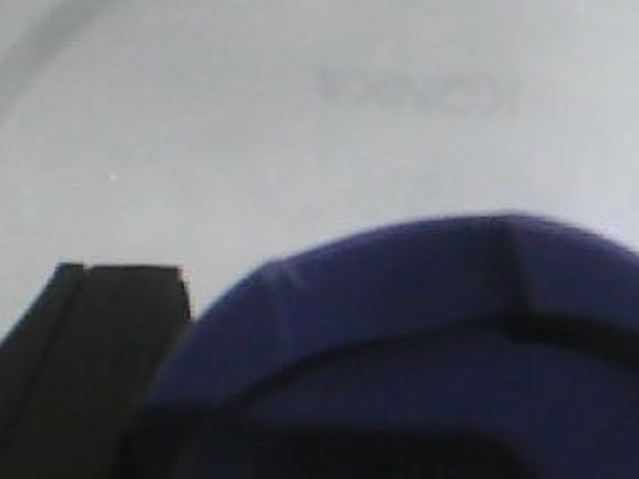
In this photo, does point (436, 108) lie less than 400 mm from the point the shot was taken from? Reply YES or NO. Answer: YES
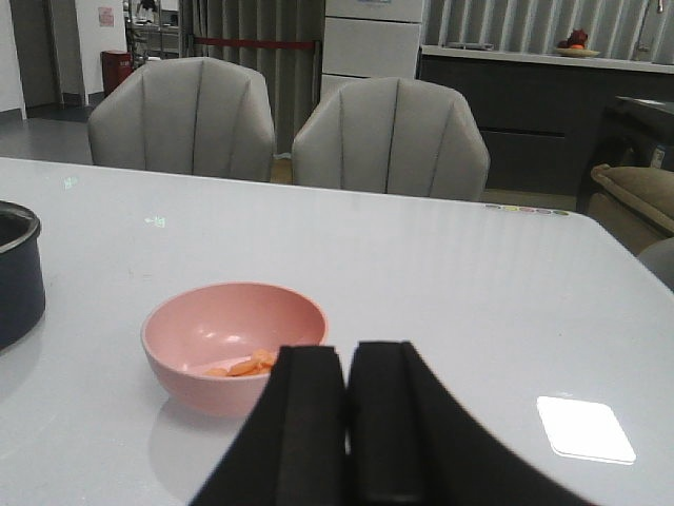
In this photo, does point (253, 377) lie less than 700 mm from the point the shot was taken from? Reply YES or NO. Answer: YES
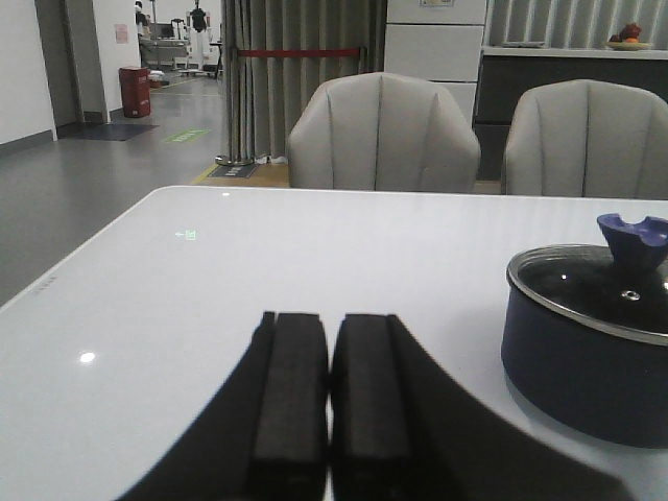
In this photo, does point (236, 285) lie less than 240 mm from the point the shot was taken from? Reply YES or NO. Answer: NO
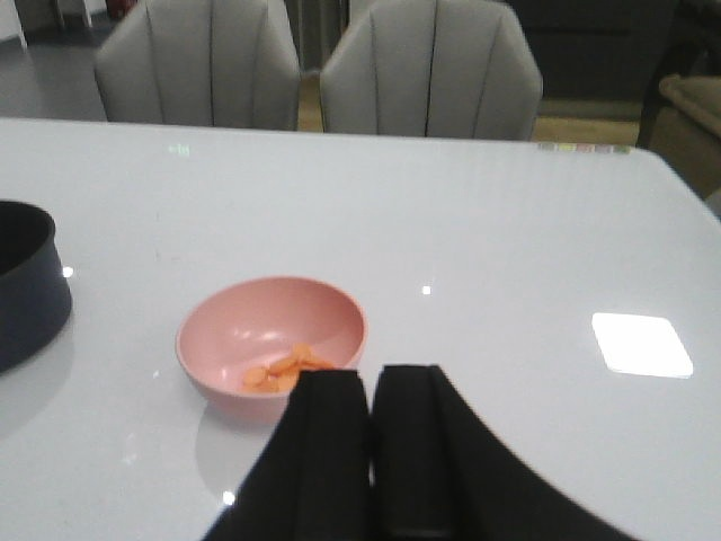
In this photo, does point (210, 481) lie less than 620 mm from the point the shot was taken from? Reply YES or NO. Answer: YES
